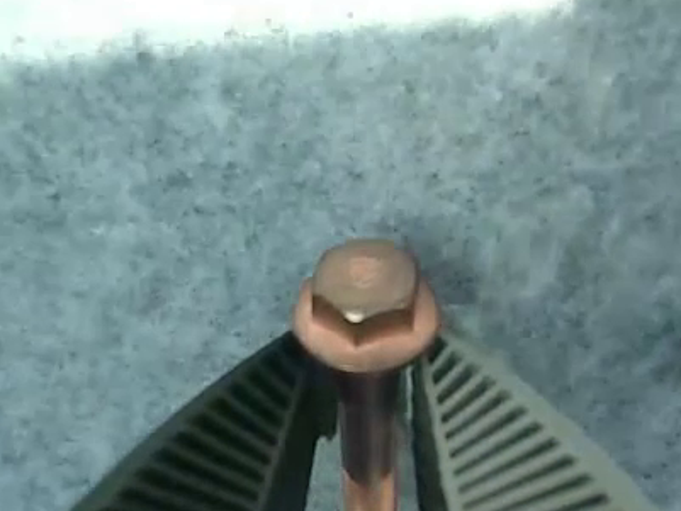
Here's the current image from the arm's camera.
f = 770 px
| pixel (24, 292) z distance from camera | 5.8 inches |
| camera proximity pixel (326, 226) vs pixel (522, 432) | pixel (522, 432) |
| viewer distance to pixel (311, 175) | 4.9 inches |
